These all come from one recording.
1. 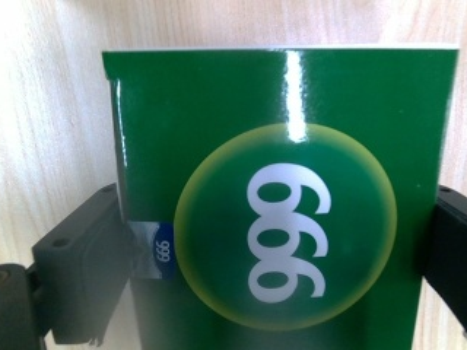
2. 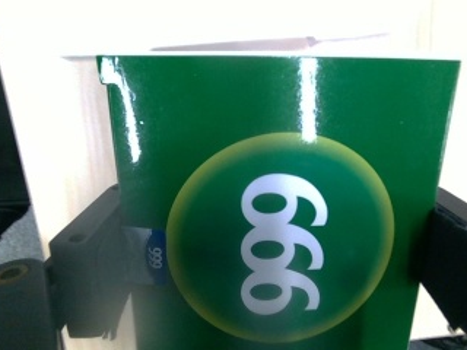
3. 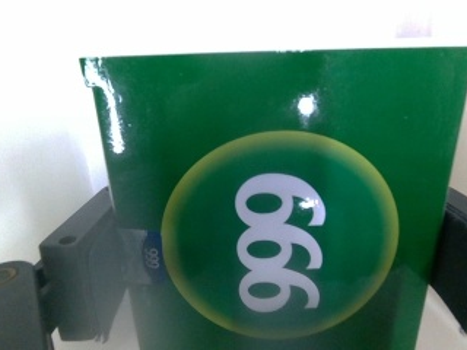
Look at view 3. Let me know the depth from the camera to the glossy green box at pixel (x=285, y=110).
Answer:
Approx. 63 mm.
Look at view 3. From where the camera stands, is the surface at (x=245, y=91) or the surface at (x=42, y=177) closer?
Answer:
The surface at (x=245, y=91).
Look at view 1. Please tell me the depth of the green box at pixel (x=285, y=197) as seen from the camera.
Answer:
Approx. 74 mm.
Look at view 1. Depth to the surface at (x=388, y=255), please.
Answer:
Approx. 79 mm.
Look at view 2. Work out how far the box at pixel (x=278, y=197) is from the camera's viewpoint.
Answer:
Approx. 74 mm.
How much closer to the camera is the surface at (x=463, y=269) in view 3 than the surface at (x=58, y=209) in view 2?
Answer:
214 mm.
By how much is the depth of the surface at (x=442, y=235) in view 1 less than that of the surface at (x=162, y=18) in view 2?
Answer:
174 mm.
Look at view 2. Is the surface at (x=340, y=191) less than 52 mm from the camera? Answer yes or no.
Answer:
No.
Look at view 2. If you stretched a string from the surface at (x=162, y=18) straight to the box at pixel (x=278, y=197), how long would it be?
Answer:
Approx. 227 mm.
